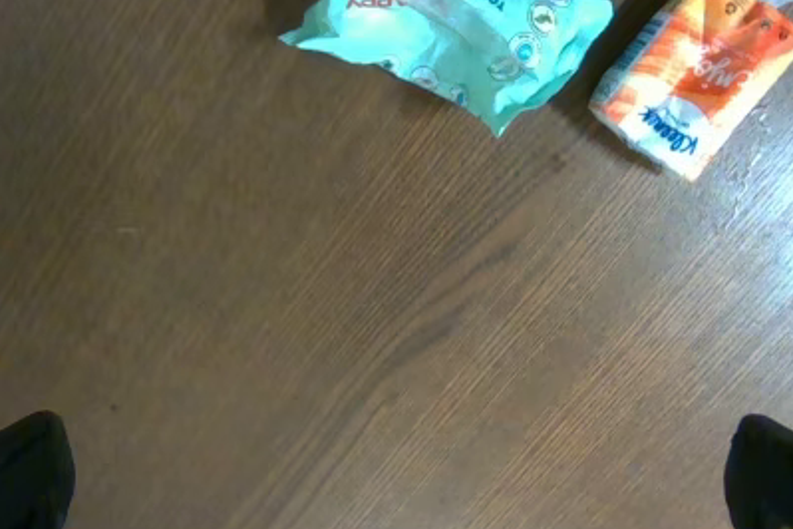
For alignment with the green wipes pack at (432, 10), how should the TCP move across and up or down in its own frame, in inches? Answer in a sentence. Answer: Aligning the claw with the green wipes pack at (432, 10) in the gripper's own frame takes 0.6 inches right and 1.5 inches up.
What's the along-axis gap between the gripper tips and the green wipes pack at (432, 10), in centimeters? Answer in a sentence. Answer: Along where the gripper points, the separation between its tips and the green wipes pack at (432, 10) is 19.6 centimeters.
